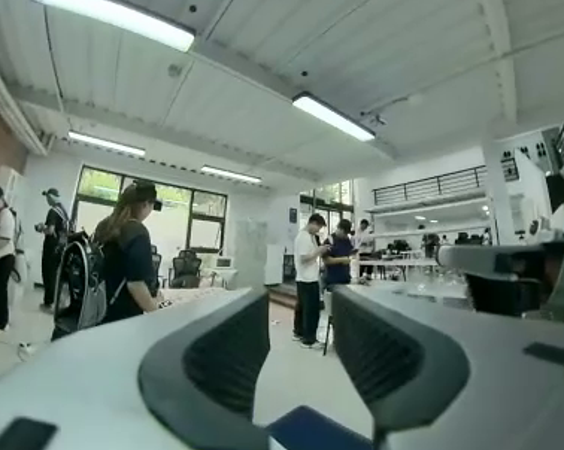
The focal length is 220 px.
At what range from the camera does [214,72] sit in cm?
191.4

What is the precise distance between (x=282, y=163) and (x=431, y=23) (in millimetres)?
3597

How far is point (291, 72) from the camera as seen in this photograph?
1876 millimetres

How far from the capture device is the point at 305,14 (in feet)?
3.966

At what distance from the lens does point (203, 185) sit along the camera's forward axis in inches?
199.52

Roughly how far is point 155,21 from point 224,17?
23.38 inches

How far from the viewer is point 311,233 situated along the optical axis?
9.710 ft

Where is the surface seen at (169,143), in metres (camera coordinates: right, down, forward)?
(-1.828, -1.233, 3.263)

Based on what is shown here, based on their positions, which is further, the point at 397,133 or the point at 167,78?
the point at 397,133

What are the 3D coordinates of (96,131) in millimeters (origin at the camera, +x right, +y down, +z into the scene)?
(-3168, -1395, 3007)

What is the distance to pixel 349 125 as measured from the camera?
7.187 ft

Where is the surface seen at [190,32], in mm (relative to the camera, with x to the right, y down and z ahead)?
(-630, -1208, 1072)

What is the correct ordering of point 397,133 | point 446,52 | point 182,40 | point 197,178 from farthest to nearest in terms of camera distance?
point 197,178 > point 397,133 > point 446,52 > point 182,40

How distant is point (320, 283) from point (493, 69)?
3355mm

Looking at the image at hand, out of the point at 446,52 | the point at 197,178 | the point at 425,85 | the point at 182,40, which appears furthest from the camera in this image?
the point at 197,178

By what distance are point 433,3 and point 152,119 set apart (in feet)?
11.900

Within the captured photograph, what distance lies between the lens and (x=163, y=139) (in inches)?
122.76

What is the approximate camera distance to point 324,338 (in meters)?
3.018

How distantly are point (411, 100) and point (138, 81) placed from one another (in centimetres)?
302.7

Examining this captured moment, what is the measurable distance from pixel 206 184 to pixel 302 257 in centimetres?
329.3

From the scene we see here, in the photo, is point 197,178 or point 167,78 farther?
point 197,178

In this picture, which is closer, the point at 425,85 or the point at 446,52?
the point at 446,52

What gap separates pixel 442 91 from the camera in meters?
1.860
